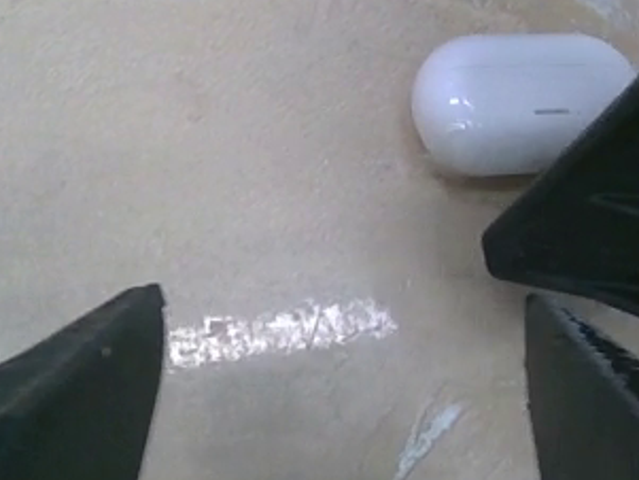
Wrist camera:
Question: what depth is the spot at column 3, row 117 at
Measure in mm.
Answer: Approx. 216mm.

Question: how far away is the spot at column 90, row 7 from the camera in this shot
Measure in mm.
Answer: Approx. 228mm.

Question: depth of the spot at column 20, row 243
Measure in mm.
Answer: Approx. 208mm.

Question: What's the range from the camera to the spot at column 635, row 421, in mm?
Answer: Approx. 87mm.

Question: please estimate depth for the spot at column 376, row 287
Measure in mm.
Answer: Approx. 218mm.

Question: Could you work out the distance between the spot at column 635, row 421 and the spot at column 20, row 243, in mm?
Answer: Approx. 162mm.

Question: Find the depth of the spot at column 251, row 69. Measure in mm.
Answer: Approx. 230mm.

